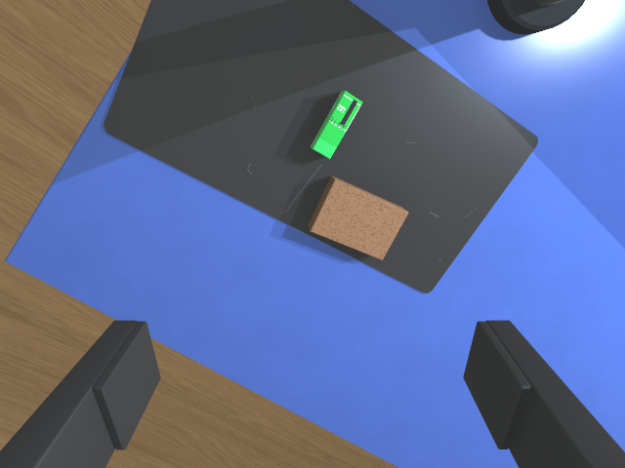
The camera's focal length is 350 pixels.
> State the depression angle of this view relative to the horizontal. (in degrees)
70
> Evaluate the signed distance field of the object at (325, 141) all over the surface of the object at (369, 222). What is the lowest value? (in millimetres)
19
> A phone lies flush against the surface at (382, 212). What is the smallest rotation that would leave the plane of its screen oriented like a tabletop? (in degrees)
0
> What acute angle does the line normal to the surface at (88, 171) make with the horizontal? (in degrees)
90
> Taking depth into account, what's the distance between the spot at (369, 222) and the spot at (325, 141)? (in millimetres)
91
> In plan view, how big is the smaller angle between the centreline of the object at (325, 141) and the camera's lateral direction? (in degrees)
60
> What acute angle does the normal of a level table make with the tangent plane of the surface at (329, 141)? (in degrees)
90
